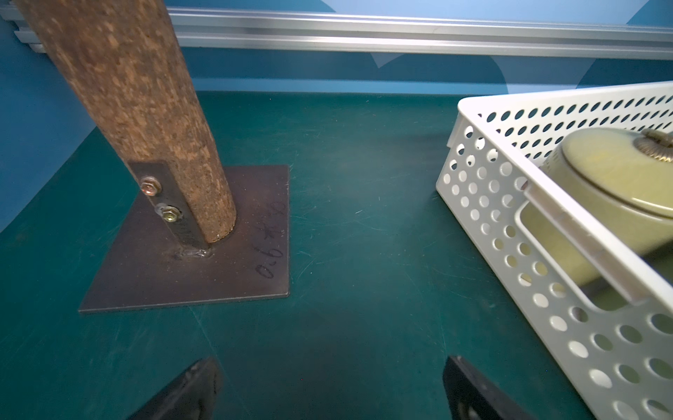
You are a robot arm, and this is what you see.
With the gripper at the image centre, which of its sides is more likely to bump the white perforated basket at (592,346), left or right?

right

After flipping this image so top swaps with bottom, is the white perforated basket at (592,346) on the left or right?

right

